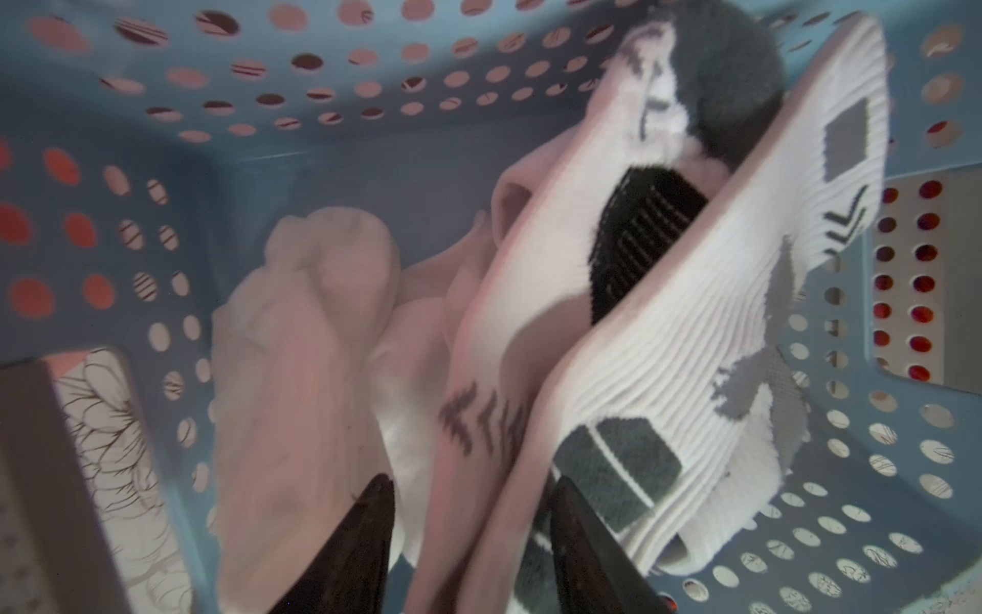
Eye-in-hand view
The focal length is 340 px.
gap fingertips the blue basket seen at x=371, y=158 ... 12.5 centimeters
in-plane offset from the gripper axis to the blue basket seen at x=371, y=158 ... left by 4.3 centimeters and up by 7.3 centimeters
